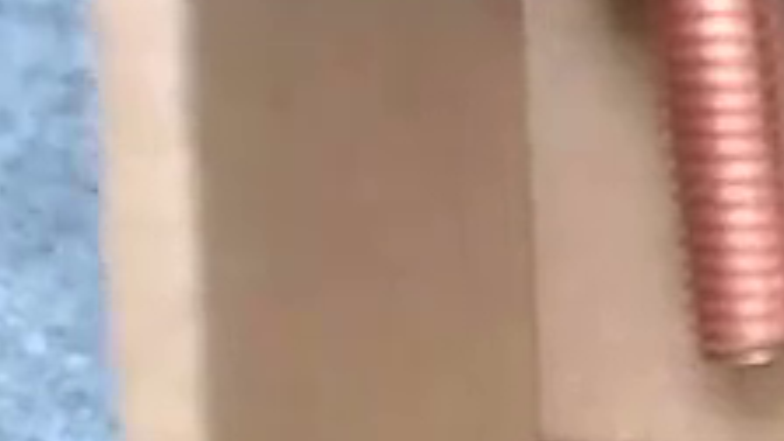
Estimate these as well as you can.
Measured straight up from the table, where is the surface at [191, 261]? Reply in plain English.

Its height is 5.1 centimeters.

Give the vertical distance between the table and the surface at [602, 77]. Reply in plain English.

It's 0.0 centimeters up.

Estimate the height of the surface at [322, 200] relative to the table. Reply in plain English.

Its height is 3.8 centimeters.

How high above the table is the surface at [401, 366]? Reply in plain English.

Its height is 2.9 centimeters.

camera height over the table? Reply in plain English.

The camera is at 11.6 centimeters.

